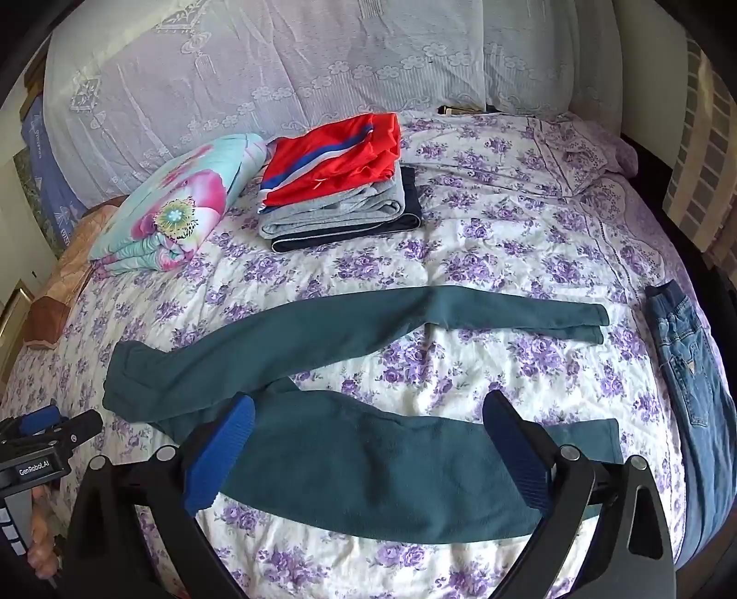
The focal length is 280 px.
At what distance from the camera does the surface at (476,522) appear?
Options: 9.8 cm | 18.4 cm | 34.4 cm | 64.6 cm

18.4 cm

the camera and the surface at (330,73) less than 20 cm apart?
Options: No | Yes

No

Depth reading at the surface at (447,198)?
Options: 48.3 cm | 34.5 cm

48.3 cm

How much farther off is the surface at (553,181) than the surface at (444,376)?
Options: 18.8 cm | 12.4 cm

18.8 cm

